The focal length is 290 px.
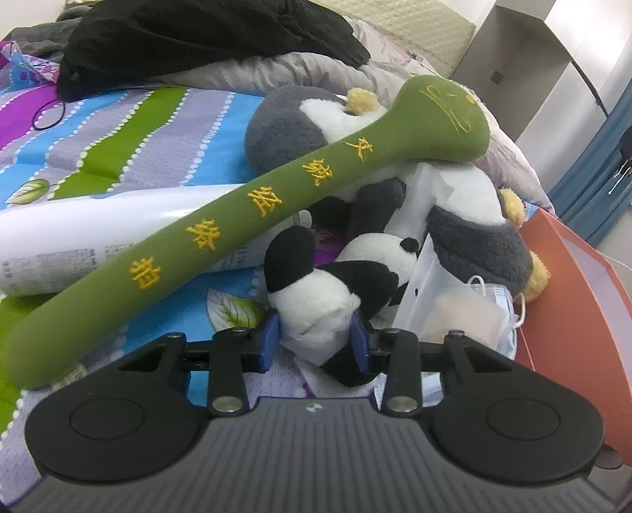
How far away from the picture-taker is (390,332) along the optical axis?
10.7cm

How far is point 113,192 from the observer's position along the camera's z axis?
19.8 cm

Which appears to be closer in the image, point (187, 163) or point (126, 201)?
point (126, 201)

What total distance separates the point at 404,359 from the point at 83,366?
0.17 metres

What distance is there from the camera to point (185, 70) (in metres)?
0.33

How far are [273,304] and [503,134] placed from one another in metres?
1.19

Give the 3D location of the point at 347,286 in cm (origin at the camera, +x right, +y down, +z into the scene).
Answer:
(1.7, 2.0, 15.7)

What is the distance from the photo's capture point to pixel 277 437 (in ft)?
0.16

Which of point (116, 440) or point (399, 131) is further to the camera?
point (399, 131)

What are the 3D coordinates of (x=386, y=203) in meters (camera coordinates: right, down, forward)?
(0.053, -0.034, 0.218)

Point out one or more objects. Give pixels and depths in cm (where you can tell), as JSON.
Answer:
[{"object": "white wall", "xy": [572, 87]}, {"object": "rumpled grey duvet", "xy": [245, 66], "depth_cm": 35.3}, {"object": "striped floral bedsheet", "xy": [130, 130], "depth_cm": 25.2}, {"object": "padded headboard", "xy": [418, 28], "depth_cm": 130.9}, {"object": "panda", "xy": [316, 292], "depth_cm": 15.1}, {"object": "blue curtain", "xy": [593, 166]}]

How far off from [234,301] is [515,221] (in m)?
0.31

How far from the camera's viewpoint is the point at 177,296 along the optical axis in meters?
0.17

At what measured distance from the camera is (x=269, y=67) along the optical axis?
14.18 inches

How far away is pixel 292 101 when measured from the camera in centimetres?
23.4

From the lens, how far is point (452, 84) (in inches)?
9.36

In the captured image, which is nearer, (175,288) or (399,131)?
(175,288)

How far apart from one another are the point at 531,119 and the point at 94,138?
2061 mm
